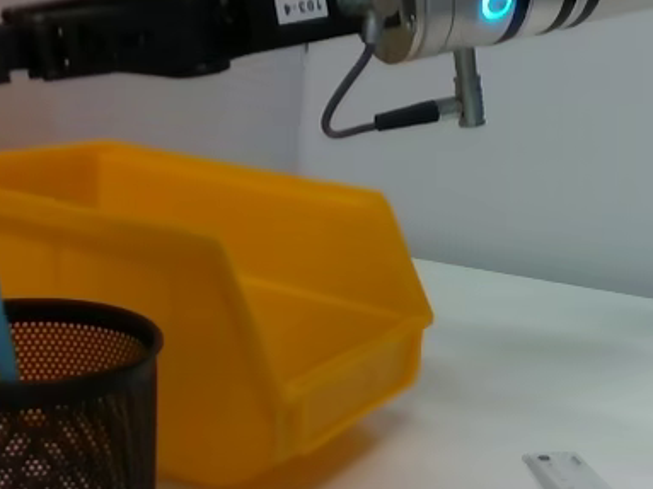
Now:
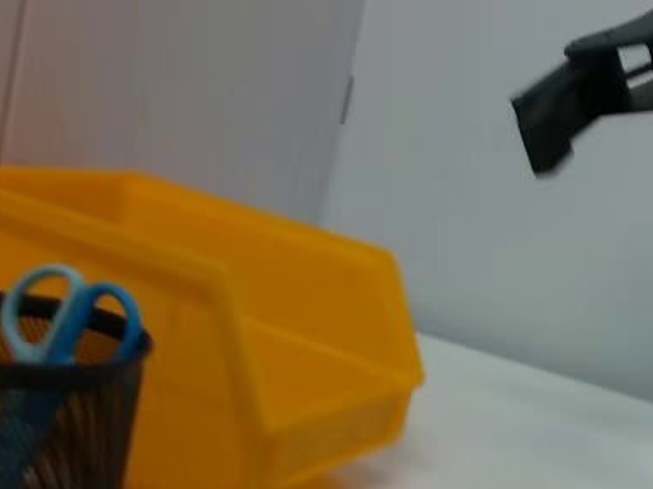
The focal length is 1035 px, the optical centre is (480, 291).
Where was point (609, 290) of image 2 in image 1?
[601, 191]
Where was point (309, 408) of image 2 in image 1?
[325, 368]
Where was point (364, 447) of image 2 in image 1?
[383, 395]
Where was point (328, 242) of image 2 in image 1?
[316, 191]
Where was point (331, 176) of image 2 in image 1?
[303, 108]
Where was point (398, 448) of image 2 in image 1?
[415, 386]
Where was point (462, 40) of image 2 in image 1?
out of view
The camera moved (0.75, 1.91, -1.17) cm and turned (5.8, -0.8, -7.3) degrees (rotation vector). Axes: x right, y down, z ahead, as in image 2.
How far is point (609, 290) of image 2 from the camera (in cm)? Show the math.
In image 1: (601, 191)
Lens distortion: small
Corrected for the turn = (601, 191) rotated by (-5.8, 0.8, 7.3) degrees = (620, 313)
Shift in y = 313 − 290 = 23 px
Pixels from centre = 313 − 291 = 22 px
Depth = (focal length × move down − pixels from centre × move ahead) ÷ shift = (1035 × 1.91 − 22 × (-1.17)) ÷ 23 = (1976.85 − (-25.74)) ÷ 23 = 2002.59 ÷ 23 = 87.1 cm
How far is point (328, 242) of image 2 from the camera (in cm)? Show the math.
In image 1: (316, 191)
Lens distortion: small
Corrected for the turn = (316, 191) rotated by (-5.8, 0.8, 7.3) degrees = (339, 277)
Shift in y = 277 − 242 = 35 px
Pixels from centre = 277 − 291 = -14 px
Depth = (focal length × move down − pixels from centre × move ahead) ÷ shift = (1035 × 1.91 − (-14) × (-1.17)) ÷ 35 = (1976.85 − 16.38) ÷ 35 = 1960.47 ÷ 35 = 56.0 cm
